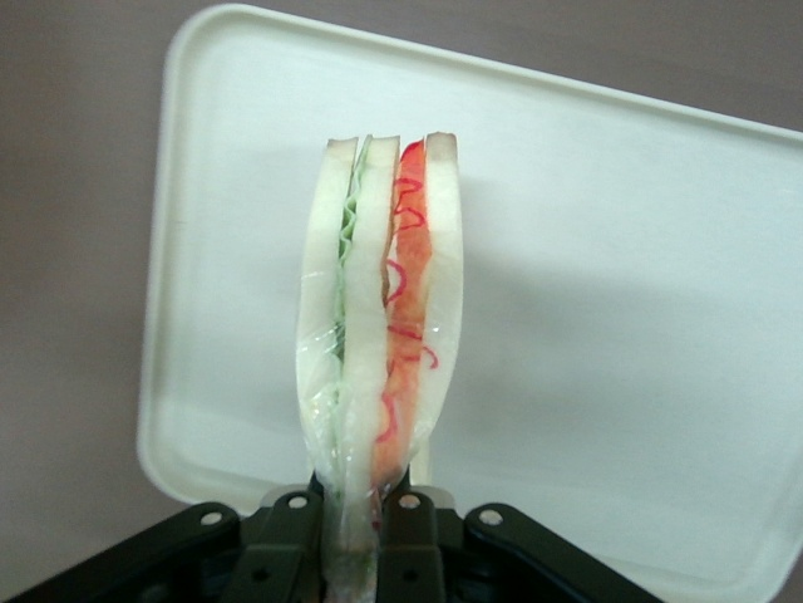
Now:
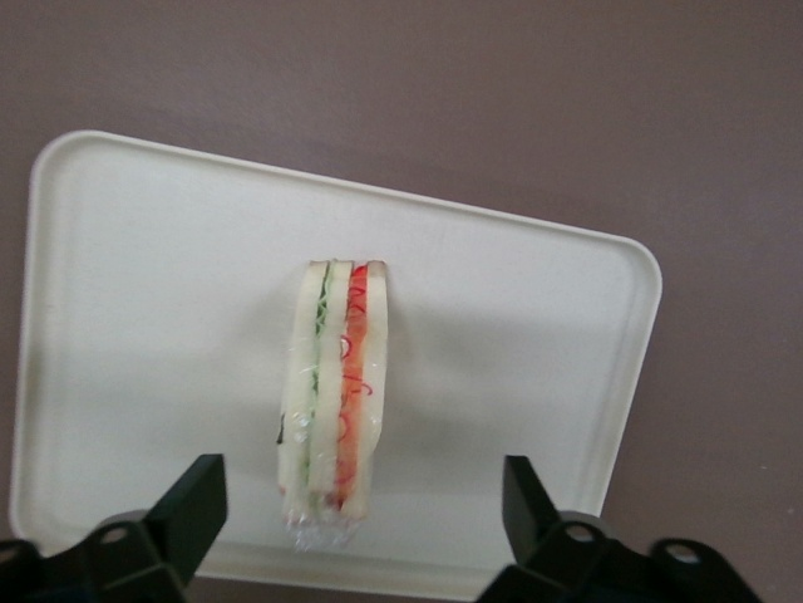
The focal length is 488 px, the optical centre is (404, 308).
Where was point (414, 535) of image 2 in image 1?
[571, 521]
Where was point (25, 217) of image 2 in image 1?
[158, 116]
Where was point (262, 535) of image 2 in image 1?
hidden
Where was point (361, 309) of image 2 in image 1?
moved
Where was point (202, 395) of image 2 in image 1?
hidden
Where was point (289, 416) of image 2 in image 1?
moved
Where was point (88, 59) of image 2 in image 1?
out of view
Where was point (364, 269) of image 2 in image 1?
moved
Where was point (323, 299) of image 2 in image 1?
moved
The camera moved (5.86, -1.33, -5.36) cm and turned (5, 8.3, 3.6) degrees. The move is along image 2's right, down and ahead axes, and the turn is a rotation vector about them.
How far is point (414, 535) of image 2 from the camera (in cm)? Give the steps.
In image 1: (571, 521)
Lens distortion: small
Corrected for the turn = (571, 521) rotated by (-5, -8.3, -3.6) degrees = (515, 555)
Disparity in x = 515 − 414 = 101 px
Pixels from centre = 515 − 404 = 111 px
Depth = (focal length × move right − pixels from centre × move ahead) / disparity = (488 × 5.86 − 111 × (-5.36)) / 101 = (2859.68 − (-594.96)) / 101 = 3454.64 / 101 = 34.2 cm
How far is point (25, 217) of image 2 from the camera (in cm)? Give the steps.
In image 1: (158, 116)
Lens distortion: small
Corrected for the turn = (158, 116) rotated by (-5, -8.3, -3.6) degrees = (60, 168)
Disparity in y = 168 − 217 = -49 px
Pixels from centre = 168 − 308 = -140 px
Depth = (focal length × move down − pixels from centre × move ahead) / disparity = (488 × (-1.33) − (-140) × (-5.36)) / (-49) = (-649.04 − 750.4) / (-49) = -1399.44 / (-49) = 28.6 cm
